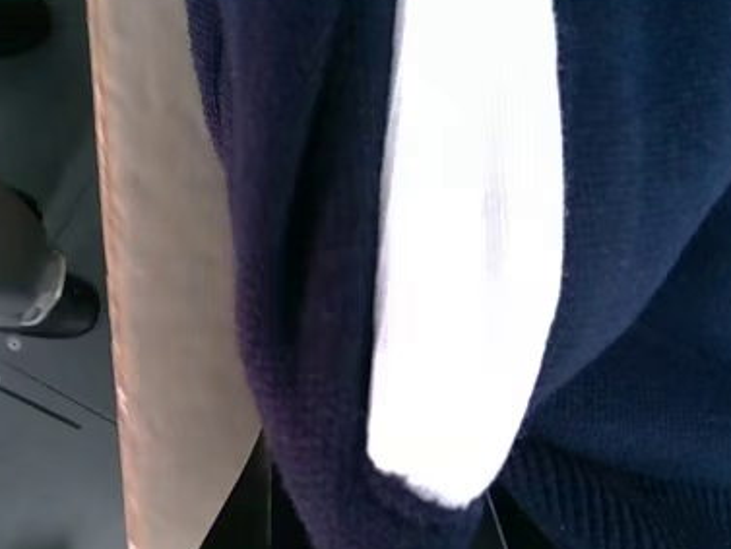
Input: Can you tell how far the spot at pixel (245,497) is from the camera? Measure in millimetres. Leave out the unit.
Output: 64
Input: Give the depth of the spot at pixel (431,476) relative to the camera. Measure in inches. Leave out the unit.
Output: 2.4
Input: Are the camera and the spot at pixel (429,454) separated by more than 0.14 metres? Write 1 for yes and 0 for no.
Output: 0
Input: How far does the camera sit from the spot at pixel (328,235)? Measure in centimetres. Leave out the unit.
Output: 6.2
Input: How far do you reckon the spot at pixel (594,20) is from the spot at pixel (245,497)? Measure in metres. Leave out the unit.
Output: 0.056
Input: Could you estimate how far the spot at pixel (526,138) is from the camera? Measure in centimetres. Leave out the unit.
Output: 6.1
